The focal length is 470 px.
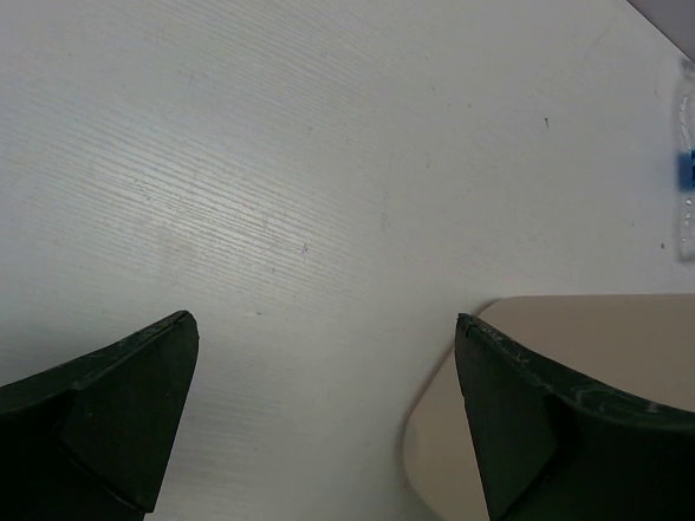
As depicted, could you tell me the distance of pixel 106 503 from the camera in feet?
0.301

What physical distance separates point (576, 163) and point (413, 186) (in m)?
0.187

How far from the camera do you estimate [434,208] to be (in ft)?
1.175

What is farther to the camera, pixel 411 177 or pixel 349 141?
pixel 411 177

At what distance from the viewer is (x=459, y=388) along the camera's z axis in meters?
0.315

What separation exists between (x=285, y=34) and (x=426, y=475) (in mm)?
306

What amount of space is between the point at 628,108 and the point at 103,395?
53.6 centimetres

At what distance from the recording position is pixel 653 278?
0.485 m

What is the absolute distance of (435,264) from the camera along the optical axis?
14.08 inches

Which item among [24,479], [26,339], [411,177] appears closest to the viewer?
[24,479]

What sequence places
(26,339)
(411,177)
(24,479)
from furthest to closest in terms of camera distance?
(411,177)
(26,339)
(24,479)

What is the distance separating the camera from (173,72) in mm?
275

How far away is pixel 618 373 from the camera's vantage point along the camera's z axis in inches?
9.32

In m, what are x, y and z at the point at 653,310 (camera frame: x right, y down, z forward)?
(0.168, 0.027, 0.255)

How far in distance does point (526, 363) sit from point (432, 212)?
0.266 meters

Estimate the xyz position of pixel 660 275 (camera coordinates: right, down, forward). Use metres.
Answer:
(0.332, 0.016, 0.492)

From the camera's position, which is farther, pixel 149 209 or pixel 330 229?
pixel 330 229

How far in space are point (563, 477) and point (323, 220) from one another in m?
0.253

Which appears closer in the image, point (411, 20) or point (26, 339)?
point (26, 339)

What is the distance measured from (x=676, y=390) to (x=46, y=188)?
0.328m

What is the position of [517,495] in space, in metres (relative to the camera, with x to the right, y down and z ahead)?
(0.035, 0.049, 0.096)

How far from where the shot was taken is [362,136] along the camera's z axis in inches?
13.05

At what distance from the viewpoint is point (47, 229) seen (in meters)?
0.244
